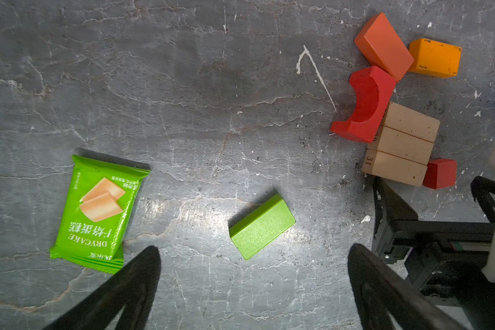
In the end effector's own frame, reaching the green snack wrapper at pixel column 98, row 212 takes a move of 4.7 in left, 0.9 in down and 2.1 in forward.
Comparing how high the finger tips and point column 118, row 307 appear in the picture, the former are higher.
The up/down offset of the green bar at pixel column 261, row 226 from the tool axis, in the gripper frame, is 2.3 in down.
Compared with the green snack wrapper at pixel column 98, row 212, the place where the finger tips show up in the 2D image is lower.
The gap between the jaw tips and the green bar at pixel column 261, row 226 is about 3.7 in.
